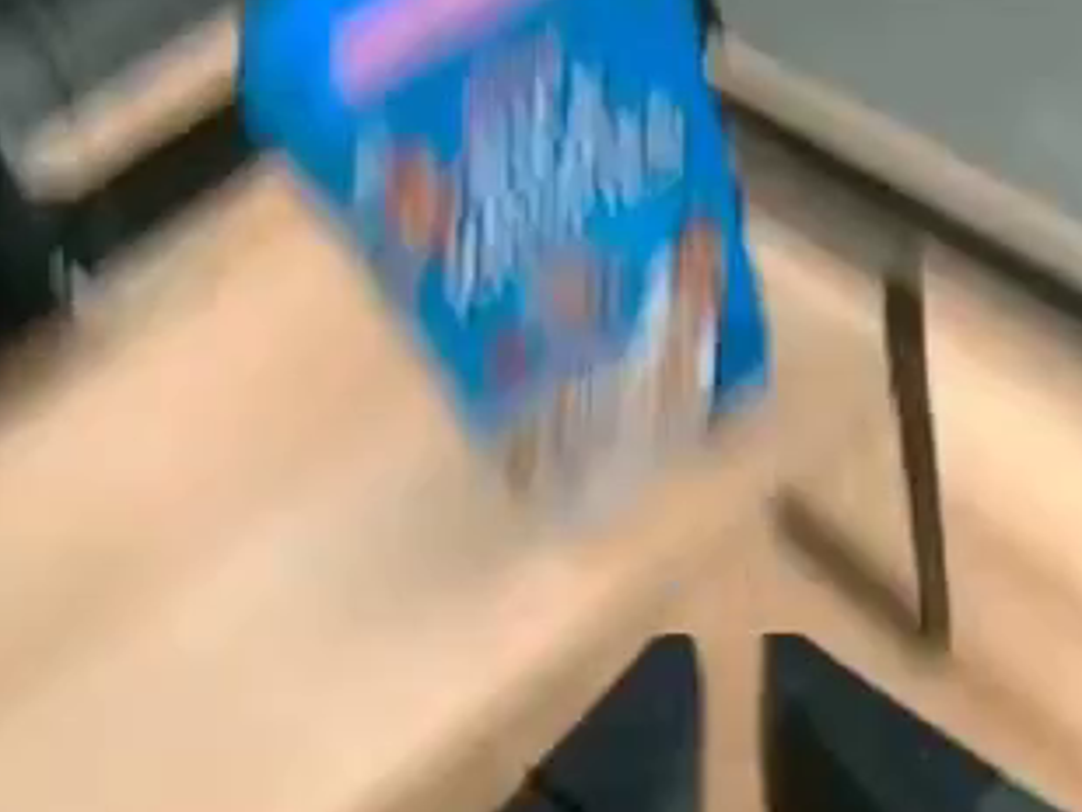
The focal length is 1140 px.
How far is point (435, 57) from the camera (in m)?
0.18
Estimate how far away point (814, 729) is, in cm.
8.3
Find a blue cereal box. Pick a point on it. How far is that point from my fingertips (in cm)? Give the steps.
Where the fingertips would meet: at (735, 678), depth: about 10.9 cm
Blue cereal box: at (481, 99), depth: about 19.4 cm
Forward = object depth - fingertip depth = 19.4 - 10.9 = 8.5 cm
Right of the fingertips: about -3.5 cm
Down from the fingertips: about -8.5 cm
Straight-line distance = sqrt(forward^2 + right^2 + down^2) = sqrt(8.5^2 + (-3.5)^2 + (-8.5)^2) = 12.5 cm
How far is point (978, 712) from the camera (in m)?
0.37
